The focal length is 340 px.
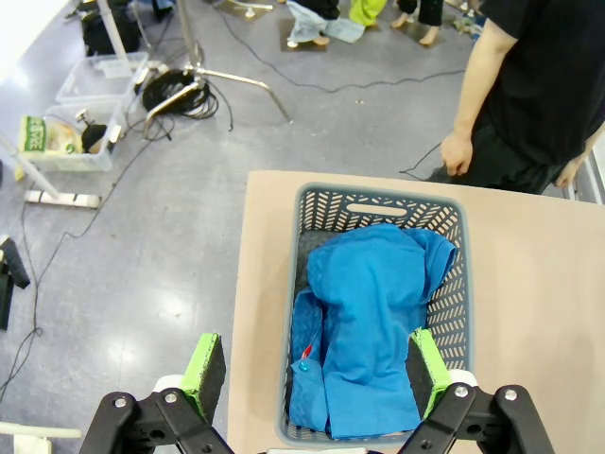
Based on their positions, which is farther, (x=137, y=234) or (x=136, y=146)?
(x=136, y=146)

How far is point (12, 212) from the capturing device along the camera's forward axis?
137.1cm

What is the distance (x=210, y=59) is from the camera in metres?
1.84

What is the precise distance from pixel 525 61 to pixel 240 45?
5.865 feet

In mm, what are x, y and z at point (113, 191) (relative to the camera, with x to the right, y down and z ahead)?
(-892, -174, 1455)

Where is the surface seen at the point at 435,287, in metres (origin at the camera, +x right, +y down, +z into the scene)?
(0.178, 0.079, 0.432)

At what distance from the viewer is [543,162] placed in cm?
65.8

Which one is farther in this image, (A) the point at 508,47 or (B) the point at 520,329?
(A) the point at 508,47

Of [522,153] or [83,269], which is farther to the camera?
[83,269]

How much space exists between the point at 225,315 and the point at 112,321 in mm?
484

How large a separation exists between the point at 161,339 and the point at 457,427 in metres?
1.34

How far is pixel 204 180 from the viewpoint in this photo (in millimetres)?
1506

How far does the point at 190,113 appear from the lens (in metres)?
1.66

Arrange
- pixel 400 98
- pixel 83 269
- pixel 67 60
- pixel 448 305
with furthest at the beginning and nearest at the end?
pixel 67 60 → pixel 400 98 → pixel 83 269 → pixel 448 305

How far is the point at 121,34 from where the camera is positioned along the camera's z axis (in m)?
1.64

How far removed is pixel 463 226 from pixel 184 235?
1213 millimetres

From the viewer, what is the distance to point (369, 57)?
75.67 inches

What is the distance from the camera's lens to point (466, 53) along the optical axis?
205.4 centimetres

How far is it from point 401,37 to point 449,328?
88.30 inches

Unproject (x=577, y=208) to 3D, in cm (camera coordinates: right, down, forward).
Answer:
(61.4, -4.4, 58.9)

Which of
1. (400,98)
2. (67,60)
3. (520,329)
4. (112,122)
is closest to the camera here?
(520,329)

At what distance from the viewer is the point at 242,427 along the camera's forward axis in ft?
1.35

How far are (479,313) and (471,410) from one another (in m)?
0.48
